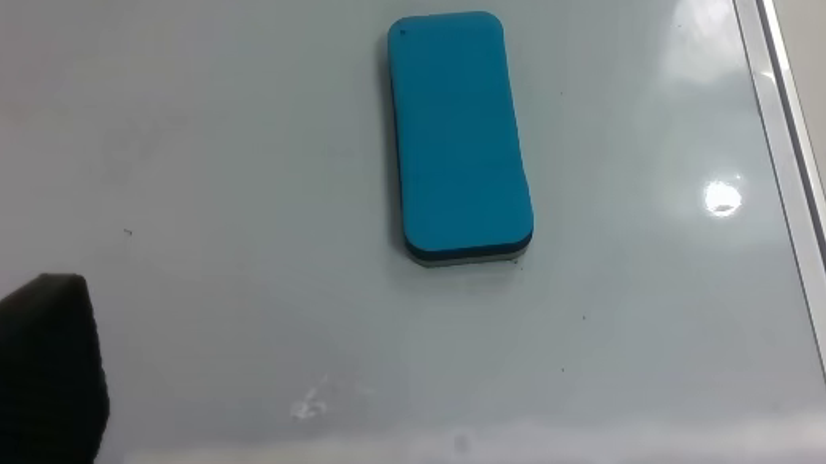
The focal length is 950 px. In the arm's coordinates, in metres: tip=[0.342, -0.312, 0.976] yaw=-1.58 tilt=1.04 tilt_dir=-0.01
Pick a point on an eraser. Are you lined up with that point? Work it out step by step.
Eraser: pixel (459, 135)
Going straight down, the gripper lands: below the picture
Gap right in the picture ≈ -0.010 m
Gap up in the picture ≈ 0.207 m
Picture right, in the arm's axes = (cos(yaw), sin(yaw)) = (cos(-1.58), sin(-1.58)) = (-0.009, -1.000)
Picture up, in the arm's axes = (-sin(yaw), cos(yaw)) = (1.000, -0.009)
Move = gap right · picture right + gap up · picture up = -0.010 · (-0.009, -1.000) + 0.207 · (1.000, -0.009) = (0.207, 0.008) m
New position = tip + move = (0.342, -0.312) + (0.207, 0.008) = (0.549, -0.304) m
Length of the move = √(0.207² + 0.008²) = 0.207 m
Lined up (within 0.02 m)? 0.207 ≥ 0.02, so no
